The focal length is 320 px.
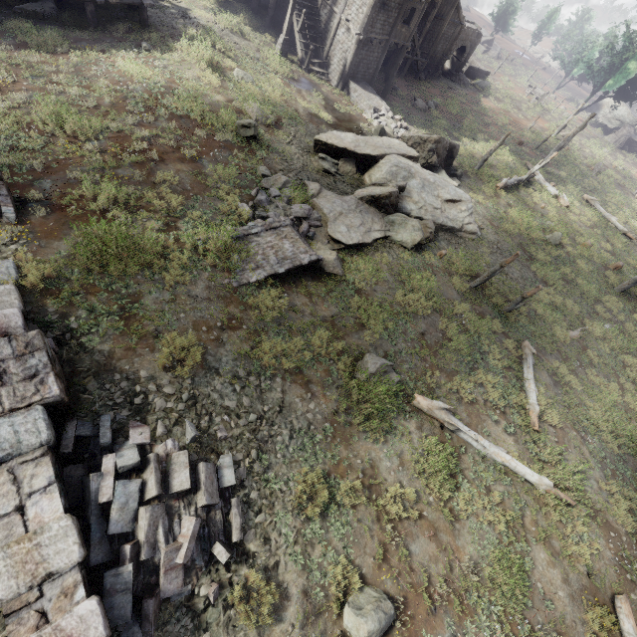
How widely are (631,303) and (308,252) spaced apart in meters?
22.0

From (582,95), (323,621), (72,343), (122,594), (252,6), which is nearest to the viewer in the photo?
(122,594)

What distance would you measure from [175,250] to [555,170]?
3797cm

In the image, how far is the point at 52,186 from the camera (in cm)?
889

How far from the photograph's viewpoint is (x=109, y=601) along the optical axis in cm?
452

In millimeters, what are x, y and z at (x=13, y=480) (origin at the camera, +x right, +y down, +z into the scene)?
(-4254, 2255, 4441)

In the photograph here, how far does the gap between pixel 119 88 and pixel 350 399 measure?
14.4m

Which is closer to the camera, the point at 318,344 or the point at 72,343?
the point at 72,343

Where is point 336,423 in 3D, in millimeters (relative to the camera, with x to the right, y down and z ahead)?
(479, 2733, 8289)

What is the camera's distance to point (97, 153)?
1034cm

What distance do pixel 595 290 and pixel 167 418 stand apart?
23.2m

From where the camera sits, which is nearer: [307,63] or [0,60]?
[0,60]

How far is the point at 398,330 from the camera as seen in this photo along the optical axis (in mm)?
10750

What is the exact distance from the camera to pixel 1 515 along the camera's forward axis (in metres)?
4.23

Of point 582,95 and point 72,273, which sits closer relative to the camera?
point 72,273

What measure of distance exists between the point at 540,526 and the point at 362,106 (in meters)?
25.4

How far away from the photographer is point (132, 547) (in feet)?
15.8

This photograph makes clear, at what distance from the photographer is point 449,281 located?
13.8 metres

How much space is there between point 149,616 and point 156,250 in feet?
24.0

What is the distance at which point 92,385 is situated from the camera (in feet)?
20.4

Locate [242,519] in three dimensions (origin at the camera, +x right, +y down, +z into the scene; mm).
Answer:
(-1469, 3869, 6145)

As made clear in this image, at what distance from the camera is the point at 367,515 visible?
280 inches

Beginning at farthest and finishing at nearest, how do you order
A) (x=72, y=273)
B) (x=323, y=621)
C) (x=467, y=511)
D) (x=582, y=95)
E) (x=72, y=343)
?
(x=582, y=95), (x=467, y=511), (x=72, y=273), (x=72, y=343), (x=323, y=621)
